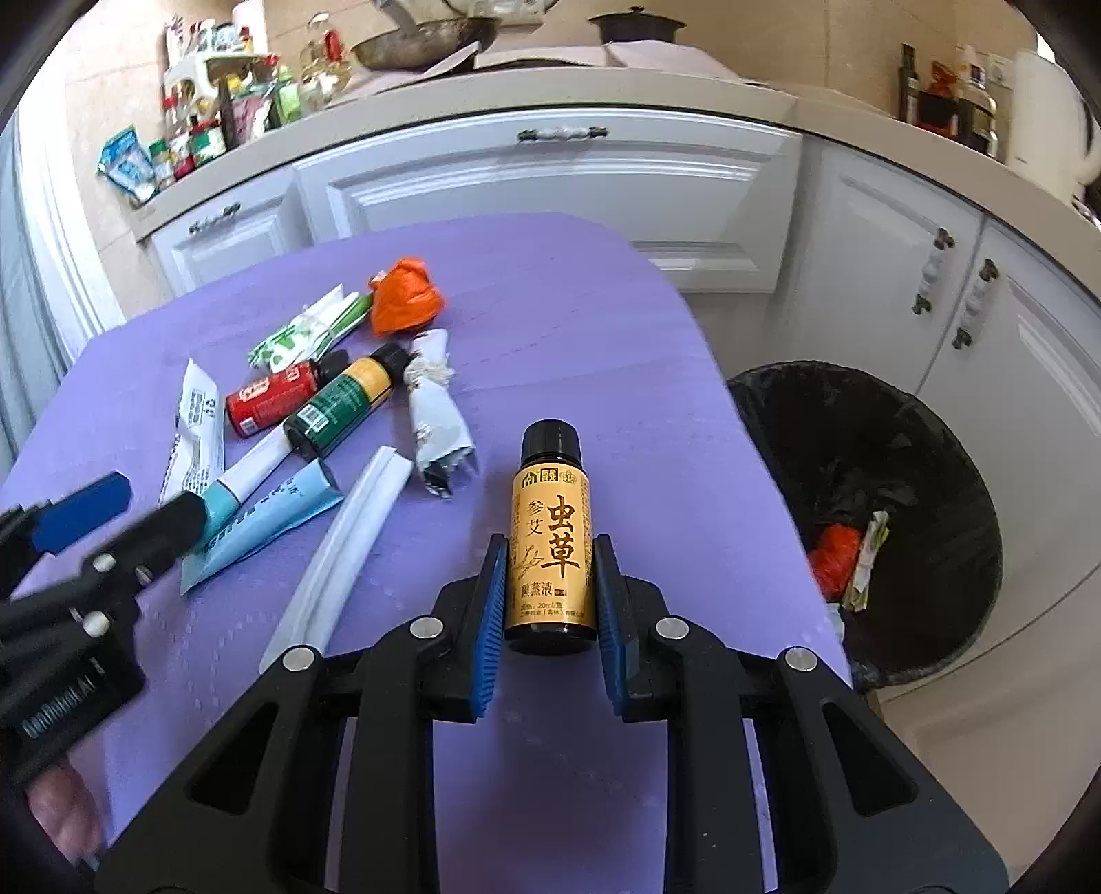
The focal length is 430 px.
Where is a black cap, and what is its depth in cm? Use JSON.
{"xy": [548, 436], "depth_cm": 13.4}
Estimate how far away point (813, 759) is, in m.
0.04
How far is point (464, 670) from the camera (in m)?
0.07
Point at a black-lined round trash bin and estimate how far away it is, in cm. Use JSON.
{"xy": [846, 445], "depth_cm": 33.3}
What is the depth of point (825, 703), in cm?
5.1
